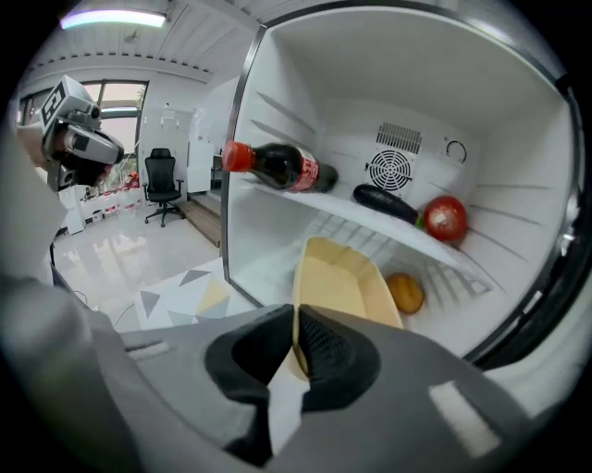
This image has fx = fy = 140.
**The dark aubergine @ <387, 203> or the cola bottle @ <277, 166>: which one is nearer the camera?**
The cola bottle, I think.

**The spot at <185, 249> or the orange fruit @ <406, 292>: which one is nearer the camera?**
The orange fruit @ <406, 292>, I think.

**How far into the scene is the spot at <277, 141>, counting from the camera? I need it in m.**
Its depth is about 0.203m.

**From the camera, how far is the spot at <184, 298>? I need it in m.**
That's 0.226m.

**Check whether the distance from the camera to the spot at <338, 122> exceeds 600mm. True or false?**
false

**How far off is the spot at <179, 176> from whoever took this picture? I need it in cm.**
It's roughly 202.3cm from the lens.

